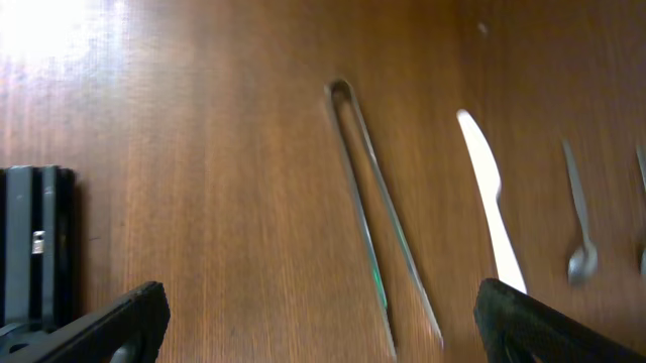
If you cut out the white plastic knife seen at (488, 176) and the thin metal utensil seen at (339, 86) and pasted them in a row reversing their left-to-right order, which would be leftmost, the thin metal utensil seen at (339, 86) or the white plastic knife seen at (488, 176)?
the white plastic knife
To grab the thin metal utensil seen at (339, 86) from the side while staying clear of the white plastic knife seen at (488, 176), approach from its left or right side, camera's view?
left
